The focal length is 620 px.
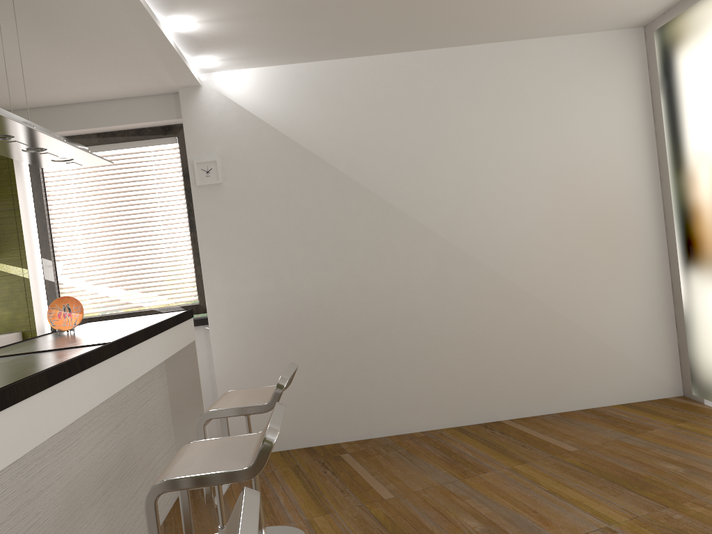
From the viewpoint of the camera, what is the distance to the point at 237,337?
4.43m

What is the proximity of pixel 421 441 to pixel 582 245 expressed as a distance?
1846 millimetres

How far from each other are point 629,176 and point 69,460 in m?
4.06

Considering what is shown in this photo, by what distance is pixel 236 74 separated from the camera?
4388mm

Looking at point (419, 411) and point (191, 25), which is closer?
point (191, 25)

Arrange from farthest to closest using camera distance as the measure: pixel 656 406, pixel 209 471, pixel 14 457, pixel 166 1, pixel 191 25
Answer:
pixel 656 406, pixel 191 25, pixel 166 1, pixel 209 471, pixel 14 457

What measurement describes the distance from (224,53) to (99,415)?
244cm

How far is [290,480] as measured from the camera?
3.84 metres

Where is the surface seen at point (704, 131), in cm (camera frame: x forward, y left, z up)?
(396, -224, 87)

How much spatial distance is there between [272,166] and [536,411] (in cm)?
264

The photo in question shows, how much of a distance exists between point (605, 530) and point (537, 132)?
110 inches

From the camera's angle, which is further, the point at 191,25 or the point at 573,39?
the point at 573,39

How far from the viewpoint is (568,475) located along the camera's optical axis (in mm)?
3409

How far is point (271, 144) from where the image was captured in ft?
14.5

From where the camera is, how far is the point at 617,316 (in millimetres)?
4573

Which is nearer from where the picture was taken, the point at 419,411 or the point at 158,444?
the point at 158,444

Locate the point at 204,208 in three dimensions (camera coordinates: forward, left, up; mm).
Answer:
(4397, 1078, 419)

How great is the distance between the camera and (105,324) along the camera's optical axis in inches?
139

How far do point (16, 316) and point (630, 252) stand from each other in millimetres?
4509

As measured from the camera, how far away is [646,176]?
4.56 m

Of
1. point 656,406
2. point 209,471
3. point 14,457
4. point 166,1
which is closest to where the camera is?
point 14,457

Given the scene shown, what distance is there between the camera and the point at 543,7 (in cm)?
389

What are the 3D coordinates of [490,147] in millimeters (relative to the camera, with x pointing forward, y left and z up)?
(4497, -981, 870)
